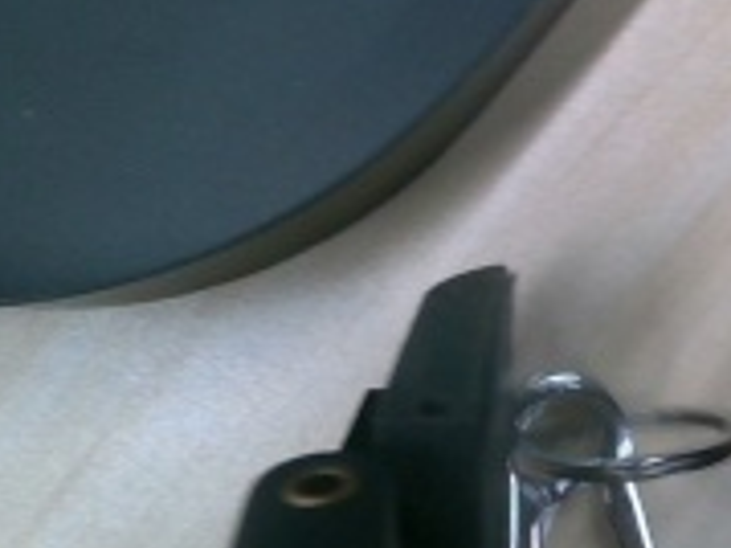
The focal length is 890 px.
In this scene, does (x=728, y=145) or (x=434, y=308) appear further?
(x=728, y=145)

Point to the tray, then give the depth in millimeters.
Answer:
(104, 38), 134 millimeters

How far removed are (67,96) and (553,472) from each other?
0.09 m

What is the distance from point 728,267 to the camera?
12.6 cm

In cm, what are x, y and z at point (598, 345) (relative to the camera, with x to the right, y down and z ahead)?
(3.4, 1.1, 12.7)

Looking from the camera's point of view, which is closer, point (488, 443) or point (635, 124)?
point (488, 443)

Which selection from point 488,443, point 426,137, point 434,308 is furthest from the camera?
point 426,137

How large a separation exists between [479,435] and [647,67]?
0.08 m

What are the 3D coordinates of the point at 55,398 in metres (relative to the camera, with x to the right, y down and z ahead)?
(-0.042, 0.017, 0.135)

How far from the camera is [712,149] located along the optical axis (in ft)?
0.42

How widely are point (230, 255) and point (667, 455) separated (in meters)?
0.07

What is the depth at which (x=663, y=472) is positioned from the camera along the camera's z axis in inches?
4.90

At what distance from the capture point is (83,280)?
0.438 ft

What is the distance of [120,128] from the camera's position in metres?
0.13

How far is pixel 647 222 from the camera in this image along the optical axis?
128 mm

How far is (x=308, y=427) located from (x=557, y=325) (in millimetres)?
39

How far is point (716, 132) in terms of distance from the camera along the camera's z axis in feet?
0.42

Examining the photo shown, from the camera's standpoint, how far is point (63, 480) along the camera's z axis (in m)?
0.13
